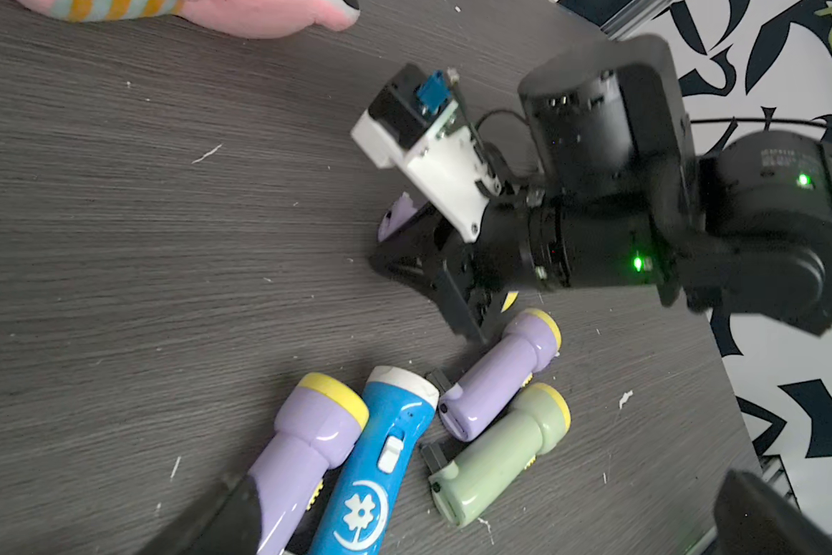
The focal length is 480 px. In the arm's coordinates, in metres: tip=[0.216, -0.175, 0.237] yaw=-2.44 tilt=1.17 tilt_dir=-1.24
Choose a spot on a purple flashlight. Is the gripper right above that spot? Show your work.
Purple flashlight: pixel (475, 400)
Going straight down, the gripper lands at: (187, 533)
Offset right in the picture ≈ 0.160 m
Offset up in the picture ≈ 0.079 m
Picture right, in the arm's axes = (cos(yaw), sin(yaw)) = (cos(-2.44), sin(-2.44)) = (-0.764, -0.645)
Picture up, in the arm's axes = (-sin(yaw), cos(yaw)) = (0.645, -0.764)
Move = offset right × picture right + offset up × picture up = 0.160 × (-0.764, -0.645) + 0.079 × (0.645, -0.764) = (-0.071, -0.164) m
New position = tip + move = (0.216, -0.175) + (-0.071, -0.164) = (0.145, -0.339) m
Distance to move = √((-0.071)² + (-0.164)²) = 0.179 m
Lined up (within 0.02 m)? 0.179 ≥ 0.02, so no
